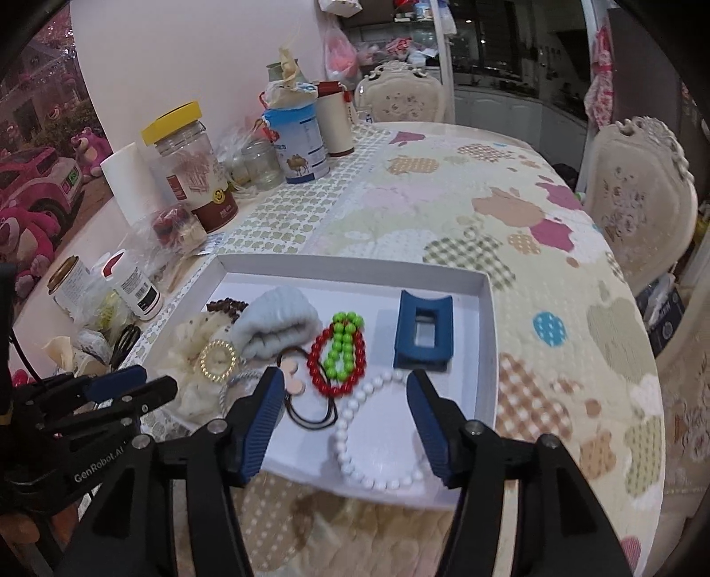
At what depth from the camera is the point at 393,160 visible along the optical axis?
1.709ft

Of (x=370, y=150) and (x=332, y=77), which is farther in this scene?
(x=332, y=77)

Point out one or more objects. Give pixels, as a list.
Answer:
- green bead bracelet (341, 343)

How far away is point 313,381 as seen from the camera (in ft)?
0.724

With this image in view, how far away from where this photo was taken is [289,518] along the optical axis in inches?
6.17

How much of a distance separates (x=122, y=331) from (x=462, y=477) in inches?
18.31

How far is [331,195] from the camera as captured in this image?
0.457m

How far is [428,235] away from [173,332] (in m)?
0.345

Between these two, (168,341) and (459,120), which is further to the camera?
(459,120)

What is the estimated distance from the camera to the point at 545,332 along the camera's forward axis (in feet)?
0.700

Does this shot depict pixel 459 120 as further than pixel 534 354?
Yes

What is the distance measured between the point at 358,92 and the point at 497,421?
1.468m

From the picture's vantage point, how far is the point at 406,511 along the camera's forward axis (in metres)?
0.148

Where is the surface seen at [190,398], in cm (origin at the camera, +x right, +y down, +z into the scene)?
(-14.0, 8.7, 21.1)

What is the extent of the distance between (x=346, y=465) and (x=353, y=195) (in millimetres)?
406

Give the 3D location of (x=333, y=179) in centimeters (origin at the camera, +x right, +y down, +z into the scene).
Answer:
(-1.8, -24.9, 50.3)

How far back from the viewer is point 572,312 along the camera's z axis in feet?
0.713

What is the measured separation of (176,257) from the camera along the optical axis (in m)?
0.389
